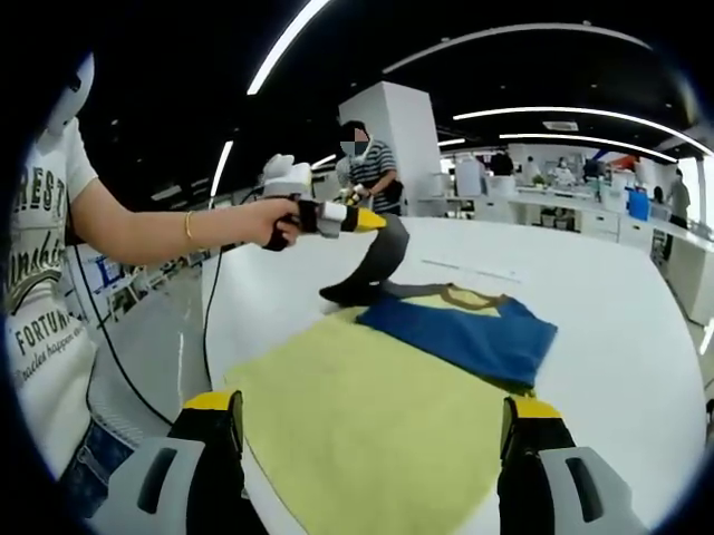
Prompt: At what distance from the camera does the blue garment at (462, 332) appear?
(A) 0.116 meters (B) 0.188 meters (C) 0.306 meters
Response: (C) 0.306 meters

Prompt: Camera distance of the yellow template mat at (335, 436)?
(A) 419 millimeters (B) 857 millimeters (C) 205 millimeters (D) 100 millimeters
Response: (C) 205 millimeters

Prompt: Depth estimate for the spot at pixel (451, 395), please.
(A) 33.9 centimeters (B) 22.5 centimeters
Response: (B) 22.5 centimeters

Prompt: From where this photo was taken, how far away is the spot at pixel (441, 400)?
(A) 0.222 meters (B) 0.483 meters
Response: (A) 0.222 meters

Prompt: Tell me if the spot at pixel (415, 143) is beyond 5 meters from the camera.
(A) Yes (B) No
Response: (B) No

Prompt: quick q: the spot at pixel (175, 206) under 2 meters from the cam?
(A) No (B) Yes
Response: (A) No

